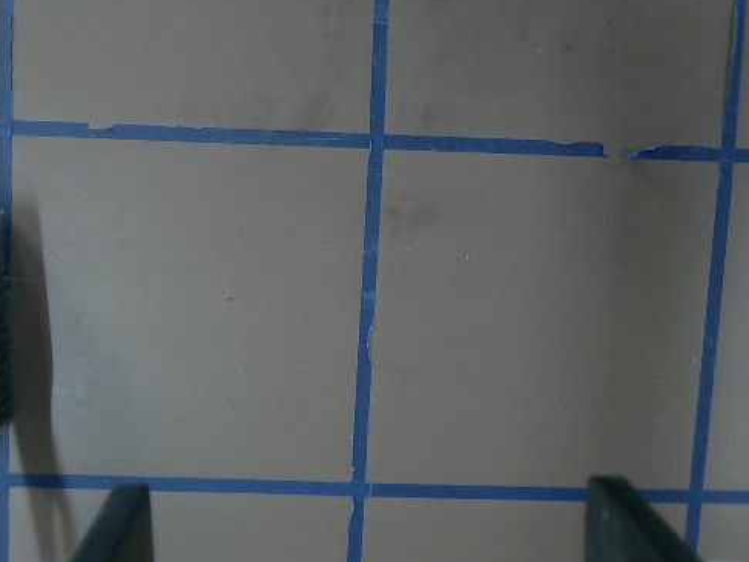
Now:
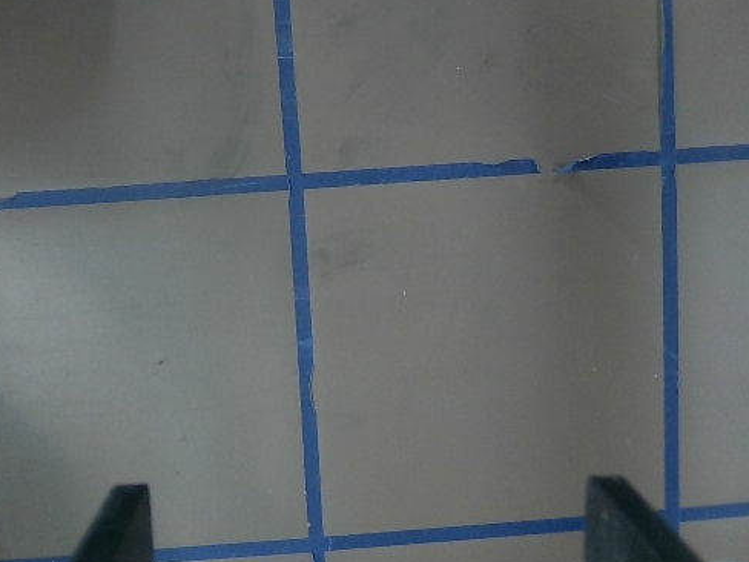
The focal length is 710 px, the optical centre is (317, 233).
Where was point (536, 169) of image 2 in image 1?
[602, 153]
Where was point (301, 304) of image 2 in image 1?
[369, 258]
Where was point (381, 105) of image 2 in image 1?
[465, 77]
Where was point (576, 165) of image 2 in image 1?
[640, 153]
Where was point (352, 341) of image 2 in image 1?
[413, 298]
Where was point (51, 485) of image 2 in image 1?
[113, 406]
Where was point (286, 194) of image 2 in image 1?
[366, 152]
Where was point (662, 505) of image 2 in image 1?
[687, 487]
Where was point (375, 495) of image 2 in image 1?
[418, 447]
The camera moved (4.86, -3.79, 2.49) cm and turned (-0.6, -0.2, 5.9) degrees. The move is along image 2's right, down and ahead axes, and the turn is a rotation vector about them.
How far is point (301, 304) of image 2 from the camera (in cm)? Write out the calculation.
In image 1: (369, 258)
Lens distortion: small
Corrected for the turn = (369, 258) rotated by (0.6, 0.2, -5.9) degrees = (373, 245)
Disparity in x = 373 - 301 = 72 px
Pixels from centre = 373 - 317 = 56 px
Depth = (focal length × move right - pixels from centre × move ahead) / disparity = (710 × 4.86 - 56 × 2.49) / 72 = (3450.6 - 139.44) / 72 = 3311.16 / 72 = 46.0 cm
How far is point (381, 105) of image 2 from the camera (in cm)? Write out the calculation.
In image 1: (465, 77)
Lens distortion: small
Corrected for the turn = (465, 77) rotated by (0.6, 0.2, -5.9) degrees = (451, 55)
Disparity in x = 451 - 381 = 70 px
Pixels from centre = 451 - 317 = 134 px
Depth = (focal length × move right - pixels from centre × move ahead) / disparity = (710 × 4.86 - 134 × 2.49) / 70 = (3450.6 - 333.66) / 70 = 3116.94 / 70 = 44.5 cm
